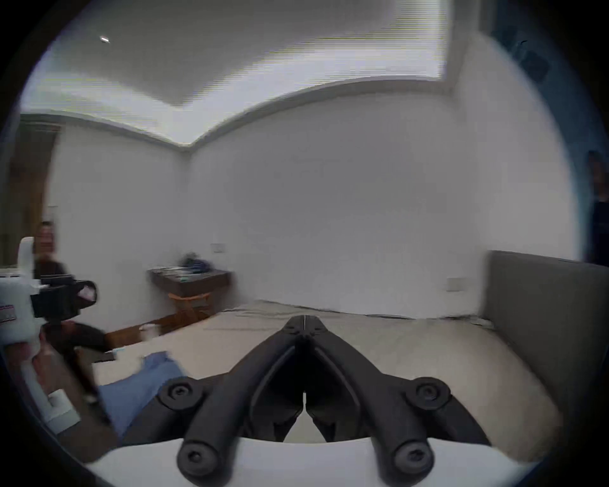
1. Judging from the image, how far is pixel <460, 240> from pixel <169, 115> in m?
3.09 meters
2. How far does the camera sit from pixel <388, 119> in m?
1.12 meters
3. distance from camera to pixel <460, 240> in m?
0.96 meters
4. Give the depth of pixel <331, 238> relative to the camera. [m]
1.35 meters
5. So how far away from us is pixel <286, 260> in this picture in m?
1.50 meters
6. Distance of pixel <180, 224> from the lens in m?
2.04 meters
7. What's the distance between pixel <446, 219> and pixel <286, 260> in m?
1.29 meters
